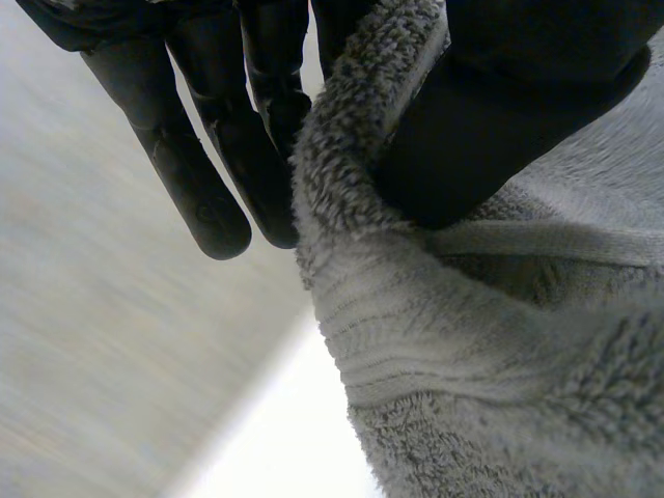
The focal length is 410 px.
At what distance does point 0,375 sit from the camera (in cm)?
49.5

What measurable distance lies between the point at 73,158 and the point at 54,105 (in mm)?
67

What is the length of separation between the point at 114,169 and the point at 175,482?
1.501 feet

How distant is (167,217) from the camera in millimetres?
576

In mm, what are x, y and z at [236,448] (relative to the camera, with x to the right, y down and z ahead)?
(-131, 265, 546)

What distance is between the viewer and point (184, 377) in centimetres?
59.5

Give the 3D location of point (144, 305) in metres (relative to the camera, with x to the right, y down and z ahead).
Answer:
(-0.263, 0.074, 0.567)

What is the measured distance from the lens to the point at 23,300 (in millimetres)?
503

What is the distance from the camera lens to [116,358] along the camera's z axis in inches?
21.78

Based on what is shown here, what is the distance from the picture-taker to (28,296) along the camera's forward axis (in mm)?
505

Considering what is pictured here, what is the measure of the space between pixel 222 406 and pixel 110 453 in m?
0.16

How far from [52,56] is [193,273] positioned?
1.071 ft

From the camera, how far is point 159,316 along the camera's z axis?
1.891ft

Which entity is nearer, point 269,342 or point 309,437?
point 309,437

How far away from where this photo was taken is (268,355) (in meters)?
0.65

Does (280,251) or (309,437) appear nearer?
(309,437)

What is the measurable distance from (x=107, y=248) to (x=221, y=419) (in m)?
0.30

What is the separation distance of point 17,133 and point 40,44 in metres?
0.12

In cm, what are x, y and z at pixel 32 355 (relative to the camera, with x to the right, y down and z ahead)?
(-37.9, 13.0, 51.0)

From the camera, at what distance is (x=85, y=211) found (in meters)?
0.53
